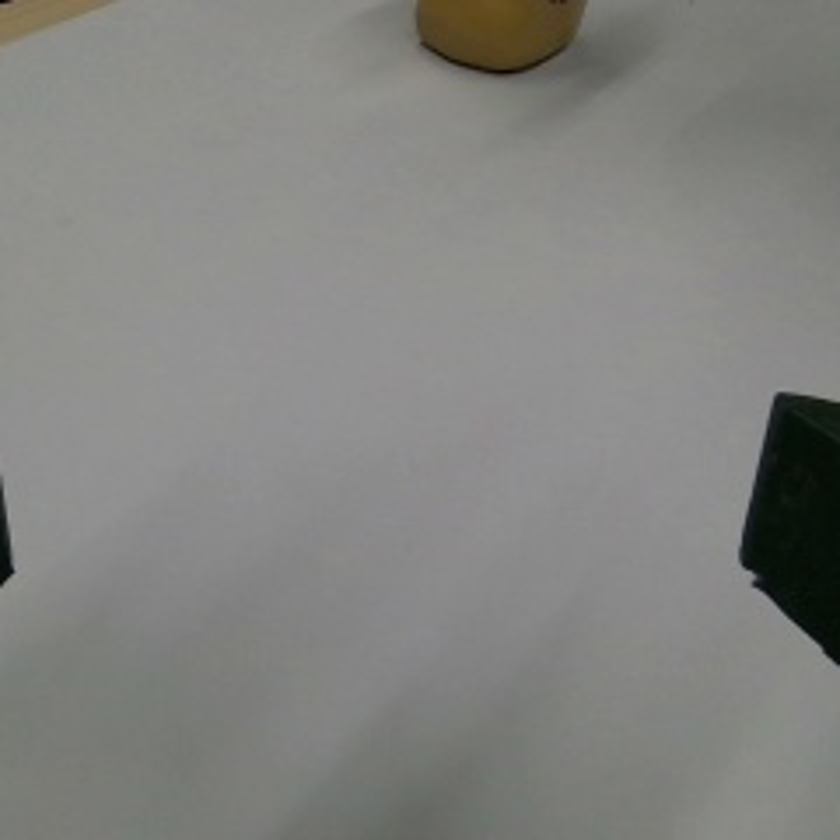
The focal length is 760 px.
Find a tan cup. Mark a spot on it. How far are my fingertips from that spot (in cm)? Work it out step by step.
Where the fingertips would meet: pixel (386, 470), depth ~ 11.4 cm
Tan cup: pixel (498, 43), depth ~ 33.3 cm
Ahead = object depth - fingertip depth = 33.3 - 11.4 = 21.9 cm
Right of the fingertips ~ 6.8 cm
Down from the fingertips ~ -17.4 cm
Straight-line distance = sqrt(ahead**2 + right**2 + down**2) = sqrt(21.9**2 + 6.8**2 + (-17.4)**2) = 28.8 cm
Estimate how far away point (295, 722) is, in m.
0.157
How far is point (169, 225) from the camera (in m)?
0.269
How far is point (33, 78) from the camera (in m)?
0.341
